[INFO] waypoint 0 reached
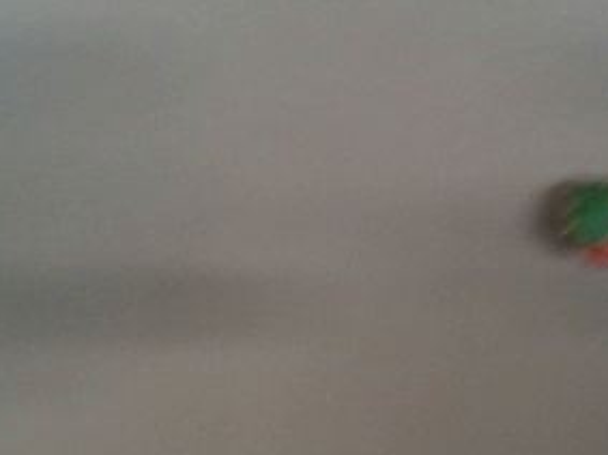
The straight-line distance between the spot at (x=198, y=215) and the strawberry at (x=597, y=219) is 15.4 centimetres.
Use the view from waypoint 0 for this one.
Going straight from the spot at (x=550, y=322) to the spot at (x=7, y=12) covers 24.0 centimetres.
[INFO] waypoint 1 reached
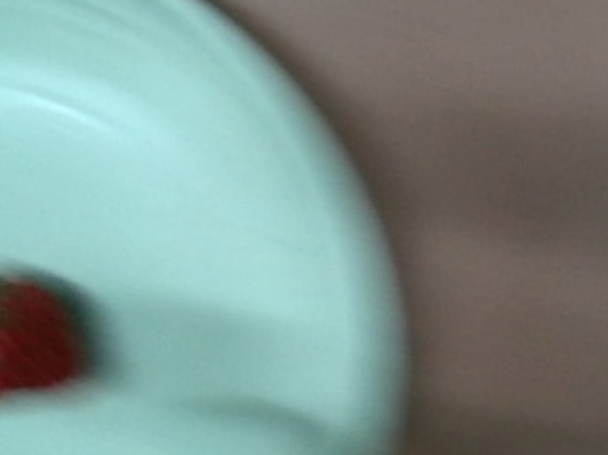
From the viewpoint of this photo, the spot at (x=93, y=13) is 19.0 centimetres away.
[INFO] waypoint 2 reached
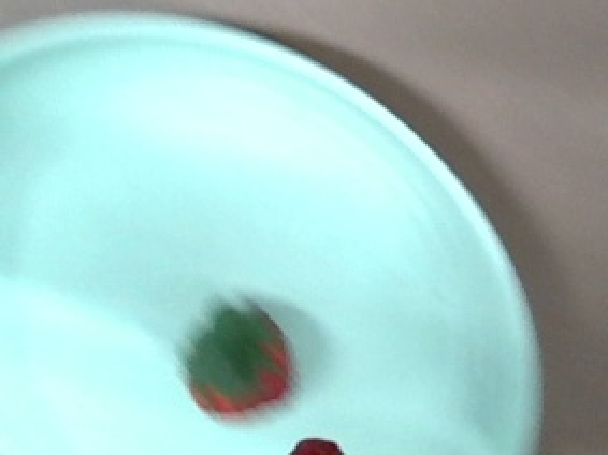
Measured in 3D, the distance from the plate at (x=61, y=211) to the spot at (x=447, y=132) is 11.1 centimetres.
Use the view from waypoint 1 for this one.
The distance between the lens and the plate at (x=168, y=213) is 20.1 centimetres.
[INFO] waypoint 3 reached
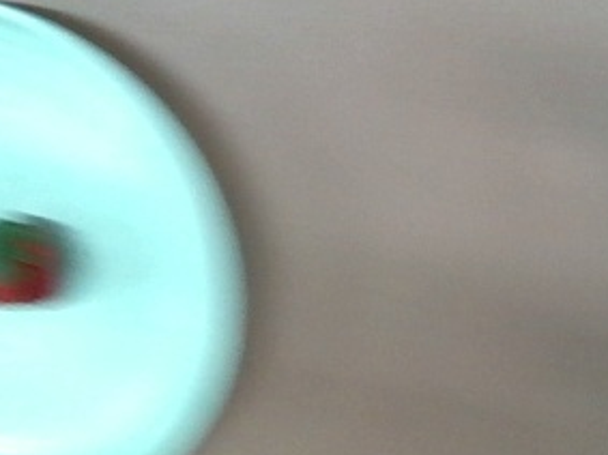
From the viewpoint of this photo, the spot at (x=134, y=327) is 31.7 centimetres away.
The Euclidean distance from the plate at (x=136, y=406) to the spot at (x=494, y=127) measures 16.9 centimetres.
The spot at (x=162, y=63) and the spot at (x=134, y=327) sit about 9.8 centimetres from each other.
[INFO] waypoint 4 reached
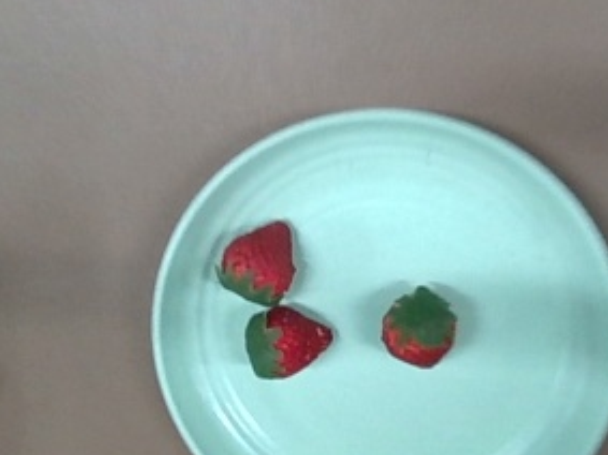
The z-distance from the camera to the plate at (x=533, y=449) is 35.5 centimetres.
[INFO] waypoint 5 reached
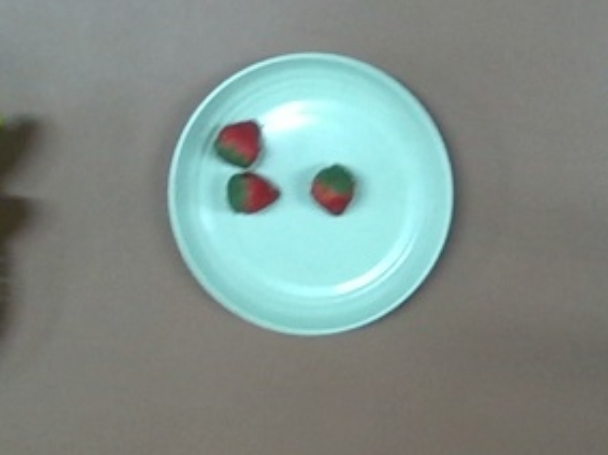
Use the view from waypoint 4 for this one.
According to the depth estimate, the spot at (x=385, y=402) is 37.1 centimetres from the camera.
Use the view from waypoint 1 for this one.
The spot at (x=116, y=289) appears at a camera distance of 20.8 centimetres.
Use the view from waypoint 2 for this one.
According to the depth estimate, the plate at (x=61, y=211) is 24.2 centimetres from the camera.
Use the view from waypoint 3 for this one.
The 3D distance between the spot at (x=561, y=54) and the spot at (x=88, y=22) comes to 16.4 centimetres.
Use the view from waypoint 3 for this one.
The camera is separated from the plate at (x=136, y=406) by 32.1 centimetres.
